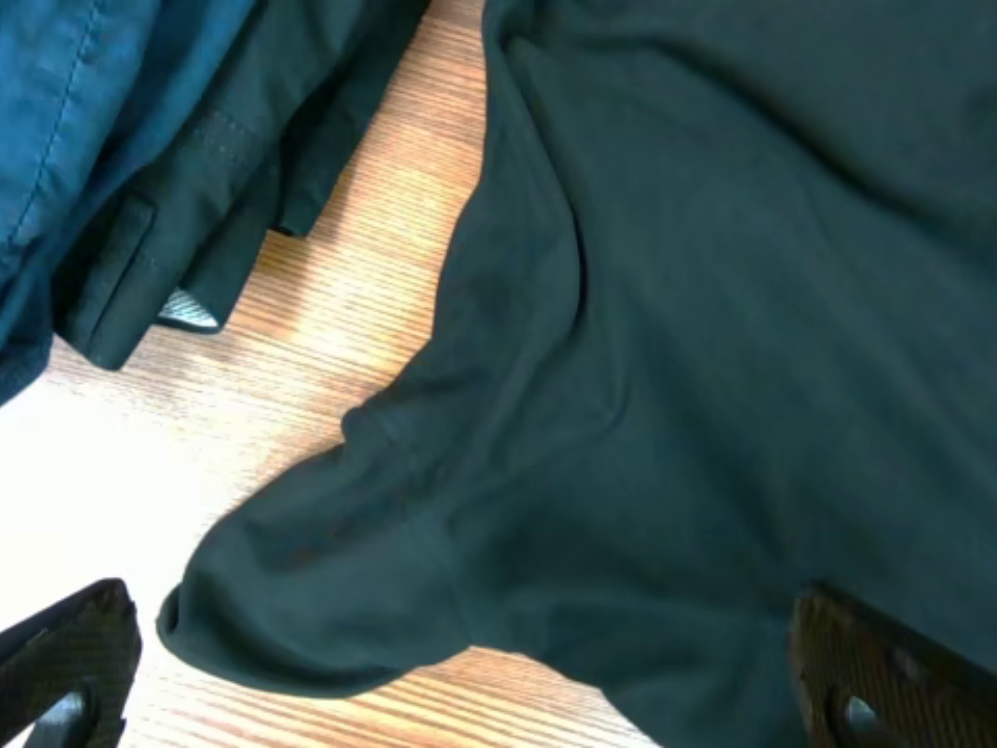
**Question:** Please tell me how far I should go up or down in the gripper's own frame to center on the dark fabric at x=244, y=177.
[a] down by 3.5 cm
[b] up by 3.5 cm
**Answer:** b

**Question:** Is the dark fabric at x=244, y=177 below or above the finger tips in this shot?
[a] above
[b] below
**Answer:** a

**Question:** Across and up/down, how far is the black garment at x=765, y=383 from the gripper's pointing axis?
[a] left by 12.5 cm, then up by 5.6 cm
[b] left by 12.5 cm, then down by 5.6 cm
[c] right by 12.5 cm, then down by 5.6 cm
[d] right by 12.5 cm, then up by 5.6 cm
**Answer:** c

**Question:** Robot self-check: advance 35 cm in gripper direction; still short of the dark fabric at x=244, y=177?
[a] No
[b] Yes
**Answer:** a

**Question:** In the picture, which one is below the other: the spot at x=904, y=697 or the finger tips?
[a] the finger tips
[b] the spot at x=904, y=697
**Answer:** b

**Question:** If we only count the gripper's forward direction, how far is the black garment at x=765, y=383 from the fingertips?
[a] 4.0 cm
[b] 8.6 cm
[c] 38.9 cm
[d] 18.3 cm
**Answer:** d

